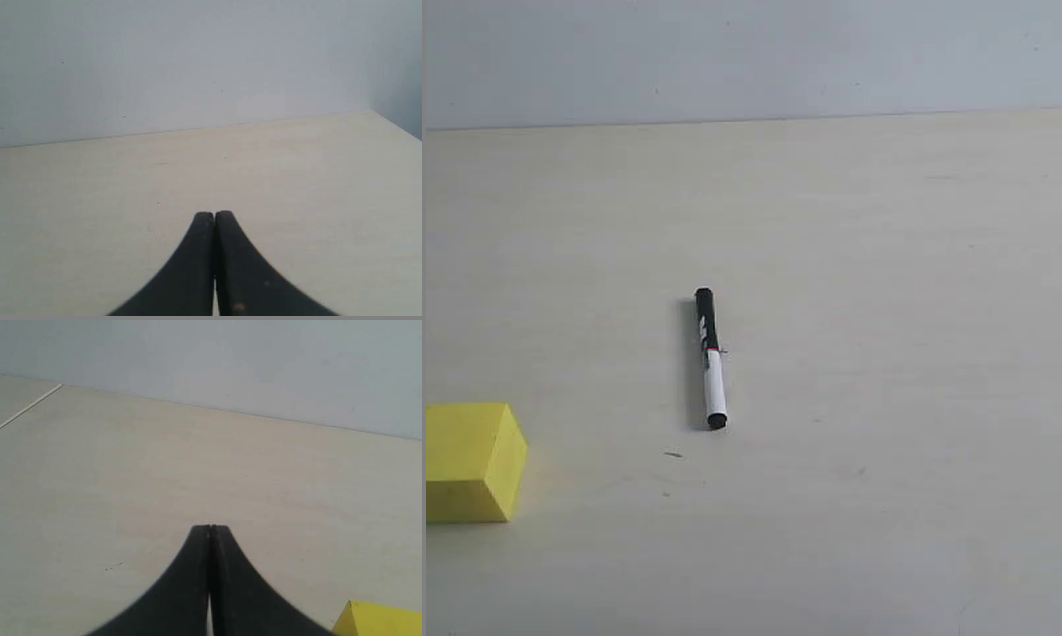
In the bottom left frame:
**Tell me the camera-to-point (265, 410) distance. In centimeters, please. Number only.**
67.7

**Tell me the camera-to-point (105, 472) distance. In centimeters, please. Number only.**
45.5

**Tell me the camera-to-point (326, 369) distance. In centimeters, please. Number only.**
61.2

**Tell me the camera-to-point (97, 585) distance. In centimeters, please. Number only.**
30.5

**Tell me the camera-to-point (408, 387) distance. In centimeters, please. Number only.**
61.3

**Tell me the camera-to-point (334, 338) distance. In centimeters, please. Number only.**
57.9

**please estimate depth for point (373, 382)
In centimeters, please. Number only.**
61.5

